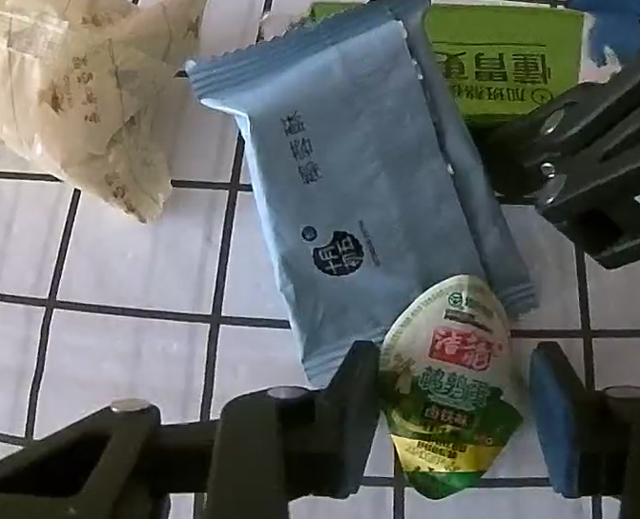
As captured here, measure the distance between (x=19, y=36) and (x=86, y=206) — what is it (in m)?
0.05

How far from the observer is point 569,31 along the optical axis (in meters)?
0.18

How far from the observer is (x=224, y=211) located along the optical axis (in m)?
0.19

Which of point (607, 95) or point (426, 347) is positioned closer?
point (607, 95)

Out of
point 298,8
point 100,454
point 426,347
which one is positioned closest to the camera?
point 100,454

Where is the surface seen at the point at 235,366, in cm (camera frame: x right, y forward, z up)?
(-2.1, 17.4, -2.6)

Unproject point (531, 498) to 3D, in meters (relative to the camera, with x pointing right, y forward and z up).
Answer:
(0.047, 0.156, -0.057)

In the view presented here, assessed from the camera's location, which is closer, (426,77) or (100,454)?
(100,454)

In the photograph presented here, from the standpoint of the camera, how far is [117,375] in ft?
0.57

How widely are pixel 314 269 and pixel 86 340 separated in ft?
0.21

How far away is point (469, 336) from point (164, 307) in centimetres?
8.2

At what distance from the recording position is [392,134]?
15.7cm

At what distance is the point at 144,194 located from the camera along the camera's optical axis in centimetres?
18.7

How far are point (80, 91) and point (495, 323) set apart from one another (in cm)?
11.5

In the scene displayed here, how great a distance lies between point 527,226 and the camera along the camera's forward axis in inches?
7.22

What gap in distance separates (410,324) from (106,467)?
76 millimetres

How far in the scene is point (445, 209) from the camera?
0.535ft

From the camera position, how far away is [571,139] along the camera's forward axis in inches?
4.52

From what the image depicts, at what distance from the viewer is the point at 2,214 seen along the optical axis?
195 mm

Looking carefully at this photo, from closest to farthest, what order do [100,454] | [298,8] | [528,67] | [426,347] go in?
[100,454] < [426,347] < [528,67] < [298,8]

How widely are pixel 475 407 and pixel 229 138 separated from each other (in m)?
0.11

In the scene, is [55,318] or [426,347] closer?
[426,347]

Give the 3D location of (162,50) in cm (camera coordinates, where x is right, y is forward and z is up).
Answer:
(-4.3, 18.2, 5.4)
